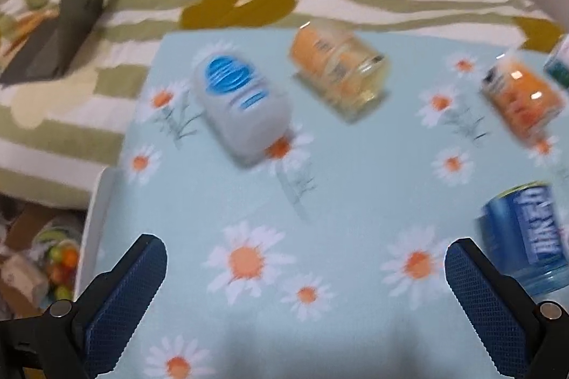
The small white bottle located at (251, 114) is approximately 5.5 centimetres in width.
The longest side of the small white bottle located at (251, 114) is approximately 9.2 centimetres.
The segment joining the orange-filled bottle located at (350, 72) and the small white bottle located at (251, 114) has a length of 9.2 centimetres.
